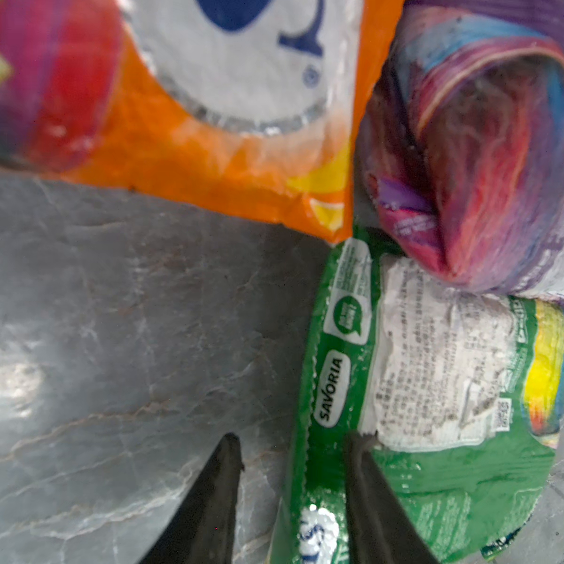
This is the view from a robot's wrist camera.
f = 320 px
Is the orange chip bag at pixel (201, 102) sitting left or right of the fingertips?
I'm going with left.
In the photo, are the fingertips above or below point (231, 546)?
In the photo, the fingertips are above point (231, 546).
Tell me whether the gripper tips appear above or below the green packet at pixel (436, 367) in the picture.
The gripper tips appear below the green packet at pixel (436, 367) in the picture.
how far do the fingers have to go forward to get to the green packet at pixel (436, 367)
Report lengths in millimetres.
Around 16 millimetres to go.
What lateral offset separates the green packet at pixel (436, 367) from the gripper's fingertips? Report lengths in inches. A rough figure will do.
Probably 2 inches to the right.
